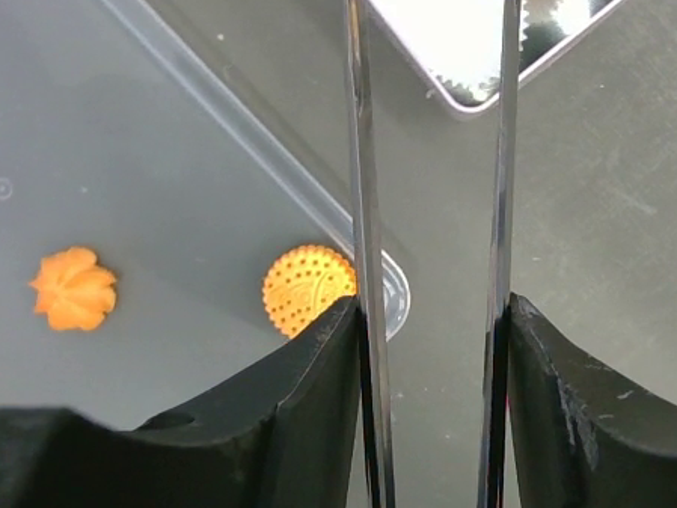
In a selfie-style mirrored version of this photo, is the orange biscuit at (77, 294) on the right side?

yes

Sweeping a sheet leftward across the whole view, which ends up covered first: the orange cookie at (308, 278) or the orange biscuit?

the orange cookie

